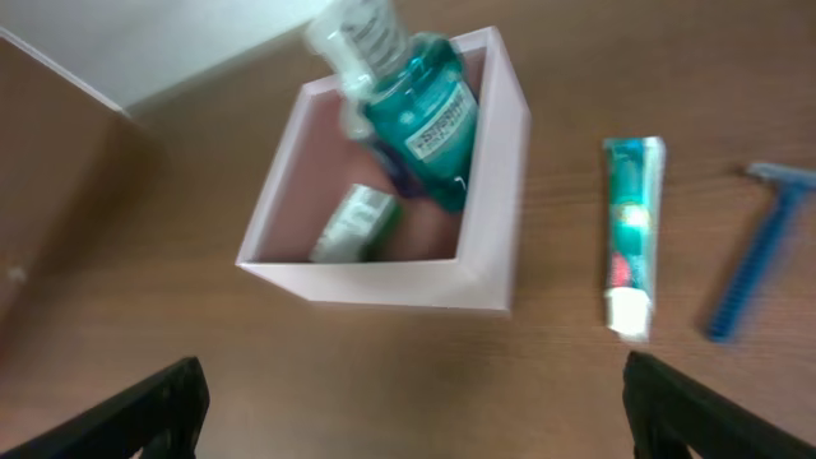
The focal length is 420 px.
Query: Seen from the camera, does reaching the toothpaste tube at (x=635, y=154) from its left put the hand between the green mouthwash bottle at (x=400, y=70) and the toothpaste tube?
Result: Yes.
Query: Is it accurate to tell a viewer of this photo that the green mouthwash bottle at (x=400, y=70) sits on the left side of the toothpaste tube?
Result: Yes.
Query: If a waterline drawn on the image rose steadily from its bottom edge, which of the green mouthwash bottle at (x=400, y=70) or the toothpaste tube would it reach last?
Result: The green mouthwash bottle.
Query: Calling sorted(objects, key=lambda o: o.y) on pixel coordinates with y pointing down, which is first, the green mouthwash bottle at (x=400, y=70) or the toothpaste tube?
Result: The green mouthwash bottle.
